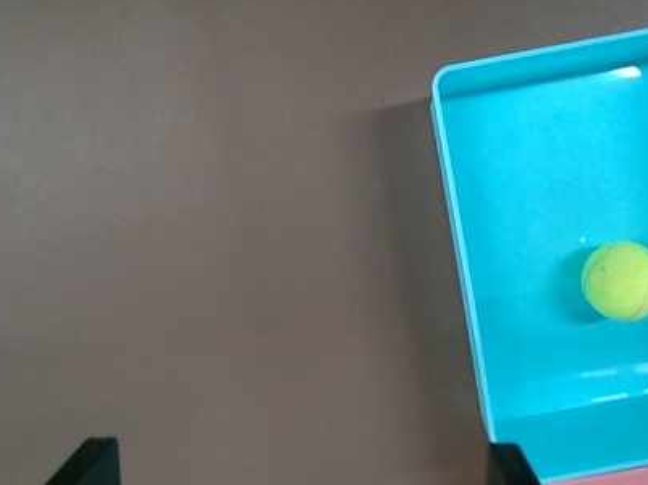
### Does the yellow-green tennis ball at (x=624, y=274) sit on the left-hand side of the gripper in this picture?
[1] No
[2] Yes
[1]

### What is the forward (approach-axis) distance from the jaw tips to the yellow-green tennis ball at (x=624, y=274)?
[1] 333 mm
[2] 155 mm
[1]

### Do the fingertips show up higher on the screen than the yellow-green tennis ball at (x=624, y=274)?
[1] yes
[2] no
[2]

